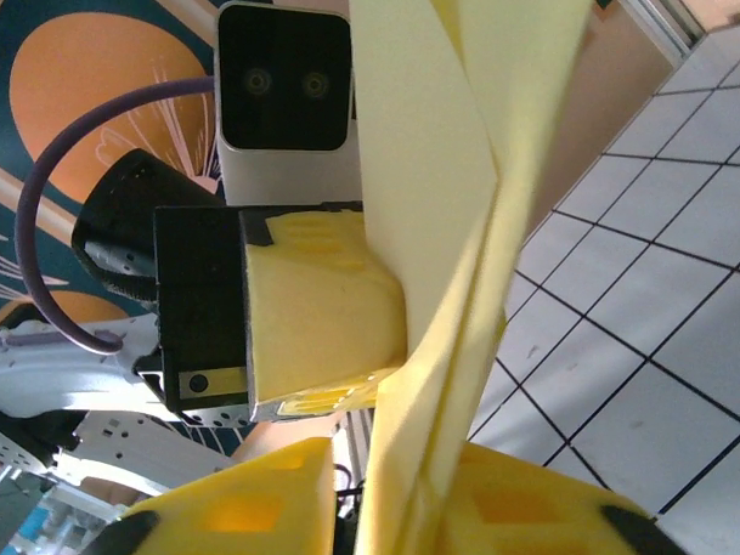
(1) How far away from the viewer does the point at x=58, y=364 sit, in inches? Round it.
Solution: It's roughly 13 in from the lens.
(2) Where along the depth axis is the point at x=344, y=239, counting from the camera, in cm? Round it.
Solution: It's about 11 cm away.
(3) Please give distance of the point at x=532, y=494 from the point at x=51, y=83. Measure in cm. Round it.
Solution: Looks like 76 cm.
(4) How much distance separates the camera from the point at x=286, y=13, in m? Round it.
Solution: 0.14 m from the camera.
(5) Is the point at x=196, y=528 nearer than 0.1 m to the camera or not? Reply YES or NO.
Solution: YES
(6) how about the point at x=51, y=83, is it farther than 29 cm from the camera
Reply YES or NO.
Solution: YES
